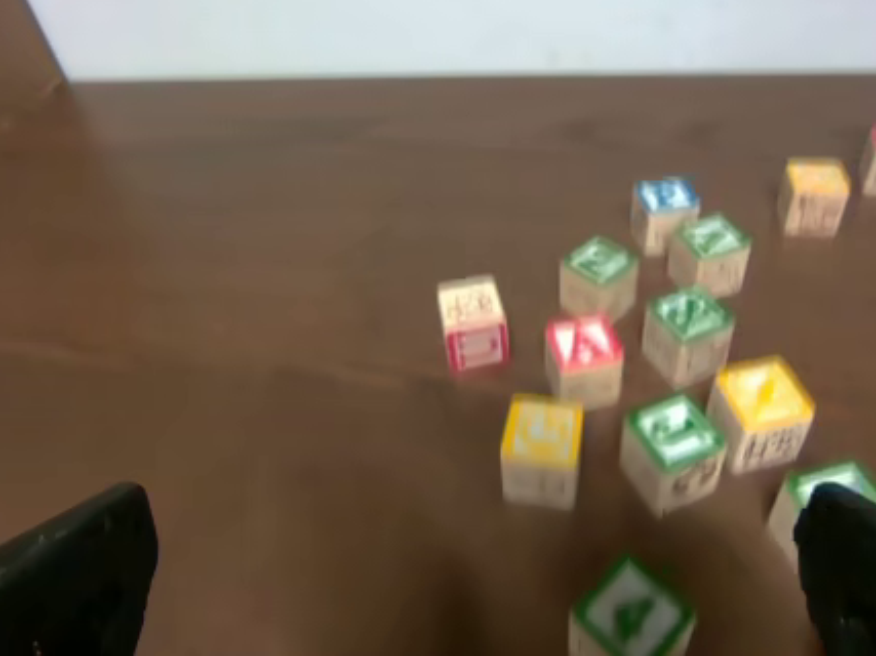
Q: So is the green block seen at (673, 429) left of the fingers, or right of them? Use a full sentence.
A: Aligning the TCP with the green block seen at (673, 429) requires a shift to the right.
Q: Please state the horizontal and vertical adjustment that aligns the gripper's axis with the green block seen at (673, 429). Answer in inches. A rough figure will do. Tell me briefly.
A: It's 3in right and 4in down.
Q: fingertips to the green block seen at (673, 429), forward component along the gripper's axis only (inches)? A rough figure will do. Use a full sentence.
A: Measured along the approach axis, the fingertips are short of the green block seen at (673, 429) by 6in.
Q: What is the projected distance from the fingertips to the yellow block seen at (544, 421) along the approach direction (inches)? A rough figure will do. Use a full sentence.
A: Measured along the approach axis, the fingertips are short of the yellow block seen at (544, 421) by 6in.
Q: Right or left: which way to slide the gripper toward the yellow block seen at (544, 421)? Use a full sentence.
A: To line up with the yellow block seen at (544, 421), the gripper must shift right.
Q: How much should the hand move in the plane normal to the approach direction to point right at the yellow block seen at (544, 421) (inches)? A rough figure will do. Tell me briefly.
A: You'd move 1in right and 4in down.
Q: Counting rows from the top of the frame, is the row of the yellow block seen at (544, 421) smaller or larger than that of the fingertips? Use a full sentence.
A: The row number is smaller for the yellow block seen at (544, 421).
